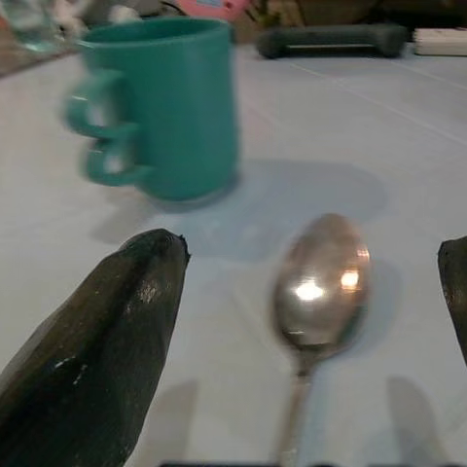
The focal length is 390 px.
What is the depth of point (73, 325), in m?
0.062
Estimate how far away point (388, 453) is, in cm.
12.4
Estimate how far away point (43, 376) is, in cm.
5.4
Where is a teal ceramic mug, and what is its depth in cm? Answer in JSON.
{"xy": [164, 108], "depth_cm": 19.4}
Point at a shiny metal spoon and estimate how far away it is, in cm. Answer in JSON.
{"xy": [319, 286], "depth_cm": 15.3}
